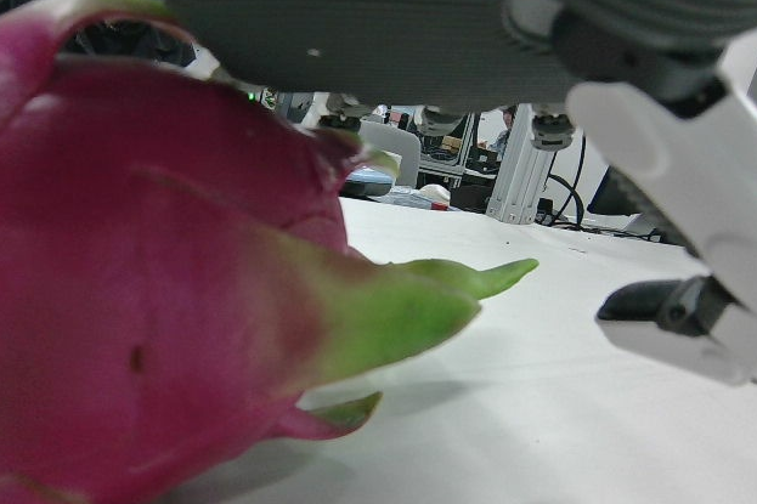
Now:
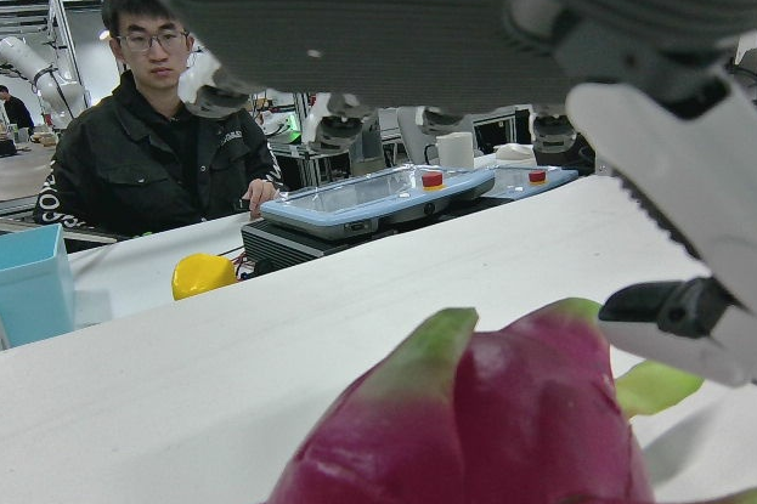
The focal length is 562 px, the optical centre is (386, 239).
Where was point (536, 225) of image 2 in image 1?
[397, 224]
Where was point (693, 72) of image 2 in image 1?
on the gripper
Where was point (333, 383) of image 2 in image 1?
hidden
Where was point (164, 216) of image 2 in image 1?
hidden
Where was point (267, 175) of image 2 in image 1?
hidden
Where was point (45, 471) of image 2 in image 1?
out of view
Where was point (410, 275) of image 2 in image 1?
hidden
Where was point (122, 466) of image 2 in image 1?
out of view
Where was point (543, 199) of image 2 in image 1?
[422, 213]
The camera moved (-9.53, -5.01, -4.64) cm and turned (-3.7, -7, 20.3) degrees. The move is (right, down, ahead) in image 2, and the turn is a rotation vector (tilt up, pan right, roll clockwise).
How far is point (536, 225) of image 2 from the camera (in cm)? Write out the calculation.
Match in image 1: (397, 224)
Lens distortion: small
Corrected for the turn = (397, 224) rotated by (3.7, 7, -20.3) degrees = (453, 173)
Disparity in x = 453 - 536 = -83 px
Pixels from centre = 453 - 386 = 67 px
Depth = (focal length × move right - pixels from centre × move ahead) / disparity = (562 × (-9.53) - 67 × (-4.64)) / (-83) = (-5355.86 - (-310.88)) / (-83) = -5044.98 / (-83) = 60.8 cm
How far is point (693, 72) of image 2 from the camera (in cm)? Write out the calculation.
Match in image 1: it moves with the camera, so can't triangulate
Depth by eye ≈ 7.3 cm
